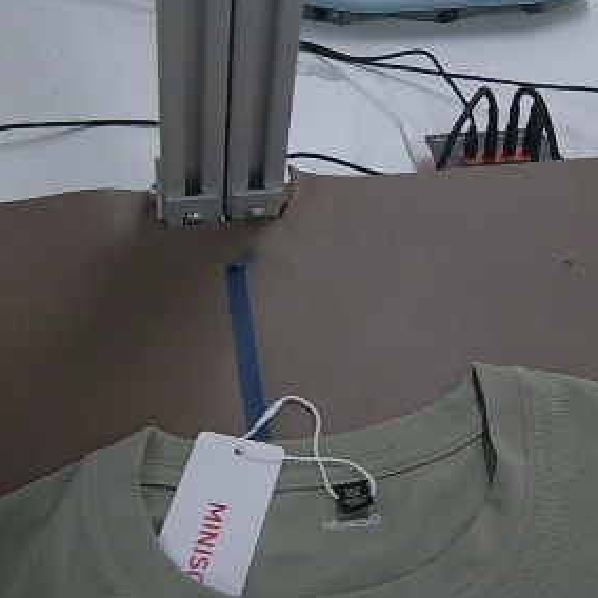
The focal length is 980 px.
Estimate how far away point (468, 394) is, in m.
0.49
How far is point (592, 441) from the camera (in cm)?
48.5
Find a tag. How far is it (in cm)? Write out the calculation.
Pixel: (211, 529)
Opposite edges: (196, 580), (239, 439)
Apparent span = √((239 - 196)² + (580 - 439)²) = 147 px
Actual span ≈ 6.5 cm
Depth = focal length × actual span / apparent span = 980 × 6.5 / 147 = 43.3 cm
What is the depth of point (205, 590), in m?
0.40
